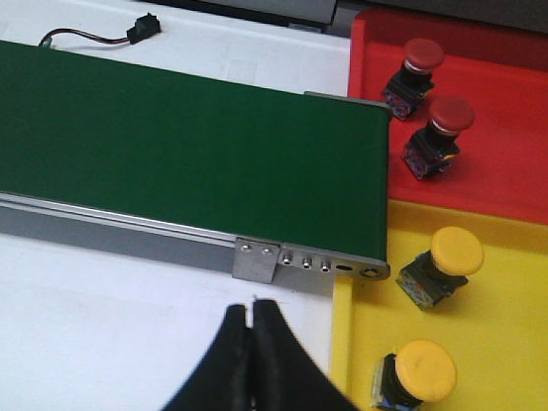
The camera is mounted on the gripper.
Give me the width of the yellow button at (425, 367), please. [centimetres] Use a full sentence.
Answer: To fit around the yellow button at (425, 367), the fingers should spread 3.6 cm.
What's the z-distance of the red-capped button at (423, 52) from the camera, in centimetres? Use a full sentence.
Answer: The range from the camera to the red-capped button at (423, 52) is 45.5 cm.
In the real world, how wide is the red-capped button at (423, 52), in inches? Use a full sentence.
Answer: The real width of the red-capped button at (423, 52) is roughly 1.4 in.
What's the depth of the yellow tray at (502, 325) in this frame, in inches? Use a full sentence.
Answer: The yellow tray at (502, 325) is at a depth of 15.8 in.
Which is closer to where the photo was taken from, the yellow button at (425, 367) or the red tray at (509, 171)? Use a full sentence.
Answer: In the depth comparison of the yellow button at (425, 367) and the red tray at (509, 171), the closer one is the yellow button.
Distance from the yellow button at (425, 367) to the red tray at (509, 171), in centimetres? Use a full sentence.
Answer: The estimated distance from the yellow button at (425, 367) to the red tray at (509, 171) is 26.9 cm.
